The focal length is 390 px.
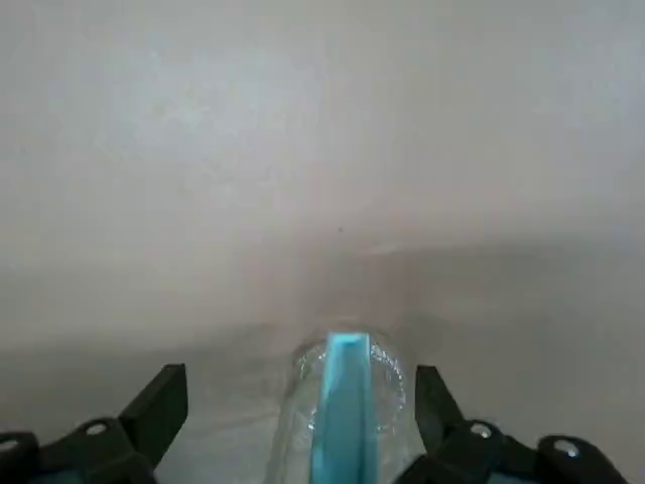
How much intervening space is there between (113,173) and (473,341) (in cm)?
26.0

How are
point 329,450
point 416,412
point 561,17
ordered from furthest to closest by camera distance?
point 561,17, point 329,450, point 416,412

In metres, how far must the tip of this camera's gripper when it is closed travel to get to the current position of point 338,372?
0.032

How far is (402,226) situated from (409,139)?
5.3cm

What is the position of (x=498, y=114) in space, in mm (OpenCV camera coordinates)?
(104, -79, 231)

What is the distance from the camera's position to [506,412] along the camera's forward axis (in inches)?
10.26

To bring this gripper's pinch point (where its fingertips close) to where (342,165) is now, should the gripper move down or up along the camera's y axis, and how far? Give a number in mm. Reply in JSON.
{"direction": "up", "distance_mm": 101}

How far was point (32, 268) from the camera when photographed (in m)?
0.270

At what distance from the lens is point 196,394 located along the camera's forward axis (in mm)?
276

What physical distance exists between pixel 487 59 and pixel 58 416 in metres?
0.380

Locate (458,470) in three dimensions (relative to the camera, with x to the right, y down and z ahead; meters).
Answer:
(0.027, 0.045, 0.077)

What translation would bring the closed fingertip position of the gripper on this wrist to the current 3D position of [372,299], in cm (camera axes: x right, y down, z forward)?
(4.0, -1.7, 9.9)

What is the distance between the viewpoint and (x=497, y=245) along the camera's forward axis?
24.4cm

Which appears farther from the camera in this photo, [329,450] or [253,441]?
[253,441]

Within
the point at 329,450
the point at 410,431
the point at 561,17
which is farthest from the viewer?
the point at 410,431

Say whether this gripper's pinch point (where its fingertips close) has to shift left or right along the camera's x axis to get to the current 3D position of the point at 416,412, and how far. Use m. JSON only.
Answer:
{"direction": "right", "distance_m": 0.041}

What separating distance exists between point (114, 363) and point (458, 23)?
316 millimetres

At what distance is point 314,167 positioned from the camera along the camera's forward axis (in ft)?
0.803

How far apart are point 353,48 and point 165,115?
0.405 feet

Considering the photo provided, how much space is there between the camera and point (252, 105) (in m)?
0.241

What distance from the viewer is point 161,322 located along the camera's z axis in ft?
0.882

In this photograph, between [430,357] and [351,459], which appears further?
[430,357]

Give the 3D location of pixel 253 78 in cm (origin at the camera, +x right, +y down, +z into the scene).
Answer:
(-4.3, -10.4, 23.9)

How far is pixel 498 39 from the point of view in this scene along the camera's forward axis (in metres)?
0.225

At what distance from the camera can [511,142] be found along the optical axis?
0.233 meters

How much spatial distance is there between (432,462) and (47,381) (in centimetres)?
30.8

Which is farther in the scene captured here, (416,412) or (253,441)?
(253,441)
